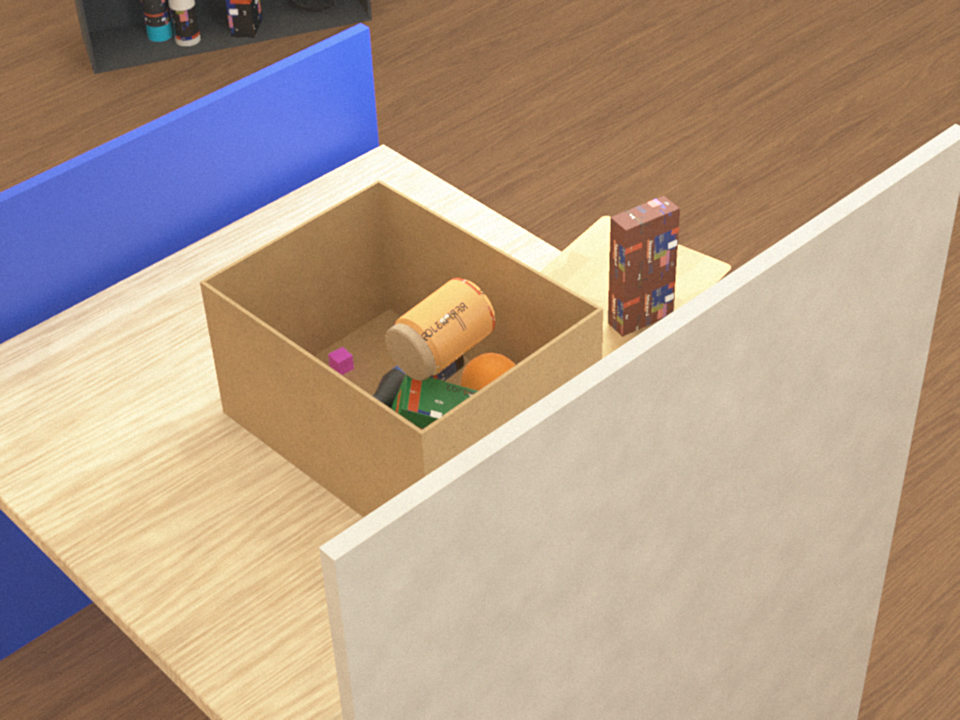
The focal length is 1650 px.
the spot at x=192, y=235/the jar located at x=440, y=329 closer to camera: The jar located at x=440, y=329
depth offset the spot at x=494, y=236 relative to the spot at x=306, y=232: 33 cm
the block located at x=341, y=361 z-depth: 221 cm
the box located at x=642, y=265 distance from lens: 221 cm
